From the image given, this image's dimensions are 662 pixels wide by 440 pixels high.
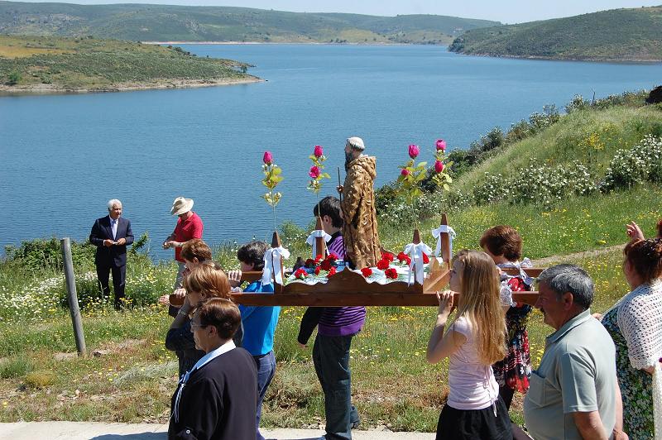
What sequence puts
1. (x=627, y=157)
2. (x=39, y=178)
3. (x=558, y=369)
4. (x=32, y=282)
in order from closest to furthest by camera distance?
1. (x=558, y=369)
2. (x=32, y=282)
3. (x=627, y=157)
4. (x=39, y=178)

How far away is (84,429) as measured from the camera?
7.30 m

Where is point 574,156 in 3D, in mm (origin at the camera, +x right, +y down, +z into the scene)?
(8575, -2227, 27891)

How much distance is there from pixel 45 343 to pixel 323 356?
18.9 feet

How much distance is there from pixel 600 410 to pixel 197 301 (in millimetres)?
2586

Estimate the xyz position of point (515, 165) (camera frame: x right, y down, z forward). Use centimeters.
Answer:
(692, -206, 2967)

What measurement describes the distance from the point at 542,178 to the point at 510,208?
7.53 feet

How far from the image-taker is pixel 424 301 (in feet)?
18.2

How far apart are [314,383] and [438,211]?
57.3 feet

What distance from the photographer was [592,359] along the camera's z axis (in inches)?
165

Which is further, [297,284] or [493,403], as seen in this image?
[297,284]

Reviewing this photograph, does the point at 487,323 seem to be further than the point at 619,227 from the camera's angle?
No

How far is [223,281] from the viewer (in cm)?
529

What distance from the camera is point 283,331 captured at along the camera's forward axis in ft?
31.5

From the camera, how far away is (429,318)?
35.7ft

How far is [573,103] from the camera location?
147 feet

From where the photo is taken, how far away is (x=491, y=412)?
15.5 feet

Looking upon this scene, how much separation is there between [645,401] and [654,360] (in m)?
0.33

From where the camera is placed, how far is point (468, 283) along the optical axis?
4578 millimetres

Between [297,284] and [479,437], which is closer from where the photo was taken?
[479,437]

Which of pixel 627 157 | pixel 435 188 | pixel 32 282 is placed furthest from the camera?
pixel 435 188

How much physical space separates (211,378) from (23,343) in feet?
24.0

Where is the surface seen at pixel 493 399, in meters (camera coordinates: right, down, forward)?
(0.98, 1.08, 4.76)
